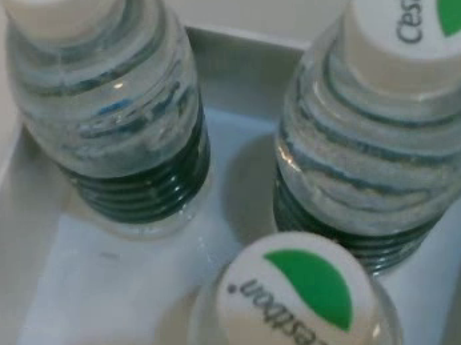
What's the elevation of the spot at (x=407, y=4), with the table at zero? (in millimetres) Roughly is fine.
187
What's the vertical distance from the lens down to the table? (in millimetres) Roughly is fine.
357
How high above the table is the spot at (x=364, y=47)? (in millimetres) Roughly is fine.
181
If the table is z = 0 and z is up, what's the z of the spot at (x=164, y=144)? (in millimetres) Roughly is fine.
105
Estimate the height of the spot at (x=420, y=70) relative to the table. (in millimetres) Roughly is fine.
181
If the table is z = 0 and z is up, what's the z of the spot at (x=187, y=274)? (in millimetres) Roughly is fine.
0
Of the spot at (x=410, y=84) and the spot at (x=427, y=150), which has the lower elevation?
spot at (x=427, y=150)
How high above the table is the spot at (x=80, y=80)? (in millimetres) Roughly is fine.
151
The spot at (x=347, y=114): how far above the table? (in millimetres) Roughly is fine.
153
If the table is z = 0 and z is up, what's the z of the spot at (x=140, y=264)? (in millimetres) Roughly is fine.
0
